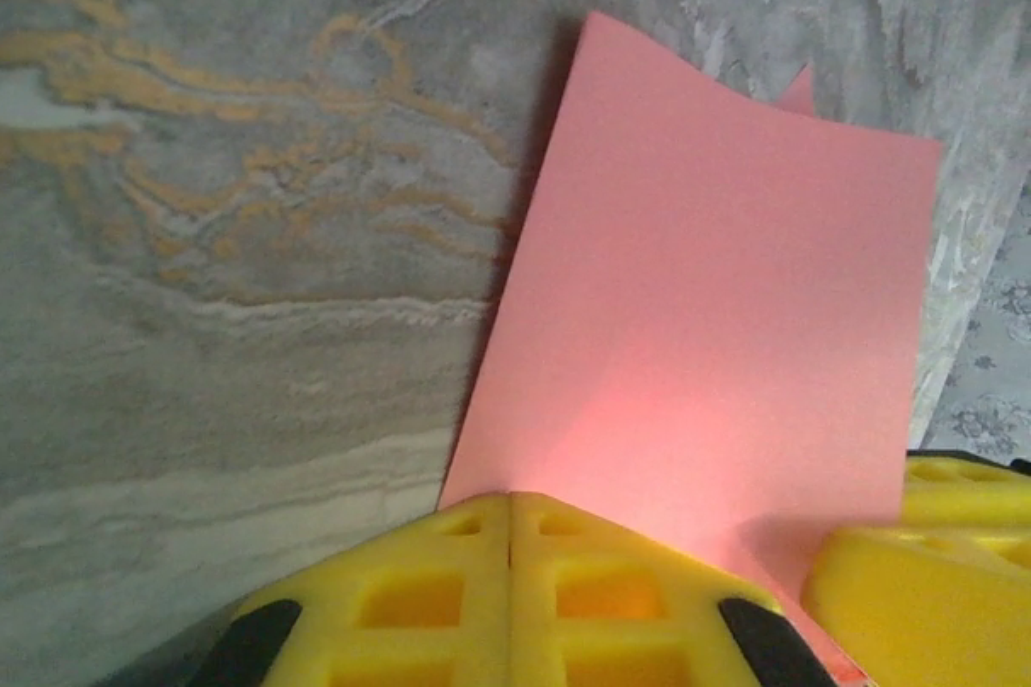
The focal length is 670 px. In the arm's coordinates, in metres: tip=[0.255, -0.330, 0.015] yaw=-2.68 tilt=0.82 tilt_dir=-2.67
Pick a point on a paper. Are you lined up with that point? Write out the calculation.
Paper: at (708, 364)
Going straight down, the gripper lands at: (496, 525)
Offset right in the image ≈ 0.039 m
Offset up in the image ≈ 0.014 m
Image right, in the arm's axes = (cos(yaw), sin(yaw)) = (cos(-2.68), sin(-2.68)) = (-0.895, -0.445)
Image up, in the arm's axes = (-sin(yaw), cos(yaw)) = (0.445, -0.895)
Move = offset right × image right + offset up × image up = 0.039 × (-0.895, -0.445) + 0.014 × (0.445, -0.895) = (-0.029, -0.030) m
New position = tip + move = (0.255, -0.330) + (-0.029, -0.030) = (0.226, -0.360) m
Length of the move = √((-0.029)² + (-0.030)²) = 0.042 m
Lined up (within 0.02 m)? 0.042 ≥ 0.02, so no
